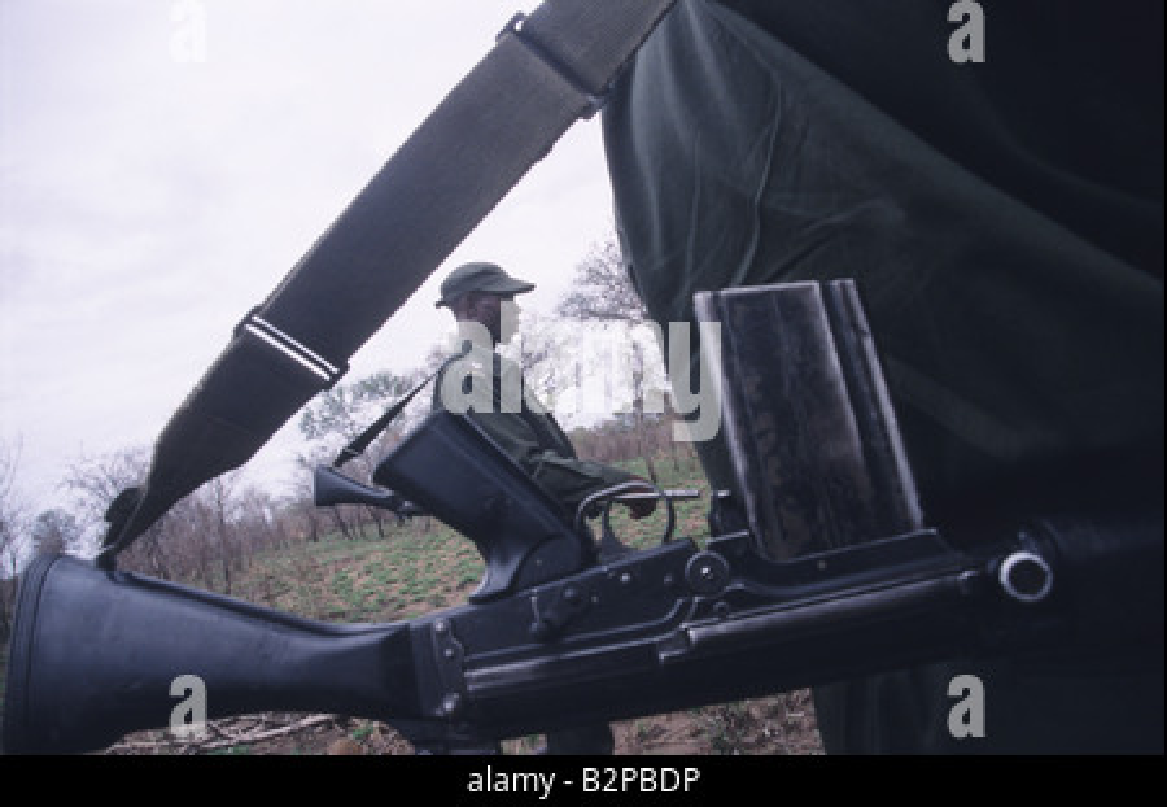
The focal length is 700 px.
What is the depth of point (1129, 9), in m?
0.37
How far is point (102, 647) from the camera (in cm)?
42.4
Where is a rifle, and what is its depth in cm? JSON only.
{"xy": [579, 587], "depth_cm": 39.9}
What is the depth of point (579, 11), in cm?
45.1
